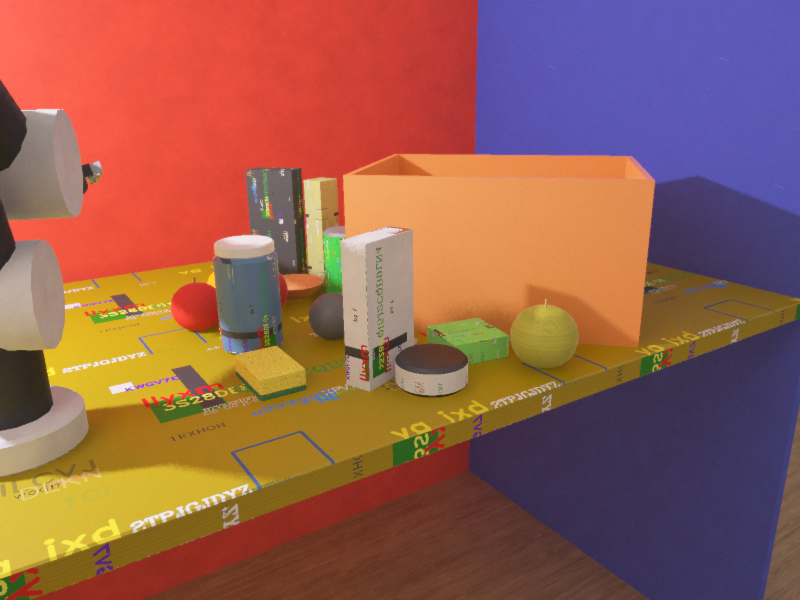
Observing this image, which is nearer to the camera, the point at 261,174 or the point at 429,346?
the point at 429,346

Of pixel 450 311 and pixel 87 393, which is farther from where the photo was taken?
pixel 450 311

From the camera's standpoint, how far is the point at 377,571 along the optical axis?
1553 mm

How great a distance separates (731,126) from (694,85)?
102 mm

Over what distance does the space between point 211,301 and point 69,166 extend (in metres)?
0.328

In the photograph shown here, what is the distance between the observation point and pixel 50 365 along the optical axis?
2.805 ft

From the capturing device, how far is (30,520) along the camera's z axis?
21.52 inches

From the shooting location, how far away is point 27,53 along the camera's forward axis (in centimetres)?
111.2

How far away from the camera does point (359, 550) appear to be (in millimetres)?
1624

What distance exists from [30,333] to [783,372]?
110.6 centimetres

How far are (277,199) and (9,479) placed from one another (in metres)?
0.647

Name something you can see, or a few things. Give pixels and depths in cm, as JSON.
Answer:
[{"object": "box", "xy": [319, 219], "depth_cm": 114.0}, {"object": "bowl", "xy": [302, 283], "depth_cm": 116.1}]

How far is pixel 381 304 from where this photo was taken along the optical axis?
2.482 ft

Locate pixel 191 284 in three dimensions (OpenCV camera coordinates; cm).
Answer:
(-29.8, -2.2, 95.7)

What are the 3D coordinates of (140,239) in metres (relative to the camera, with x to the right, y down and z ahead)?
(-0.499, -0.116, 1.285)

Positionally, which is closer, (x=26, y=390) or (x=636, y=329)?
(x=26, y=390)

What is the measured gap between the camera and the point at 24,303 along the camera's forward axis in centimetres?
58.0

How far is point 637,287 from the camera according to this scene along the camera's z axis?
862 mm
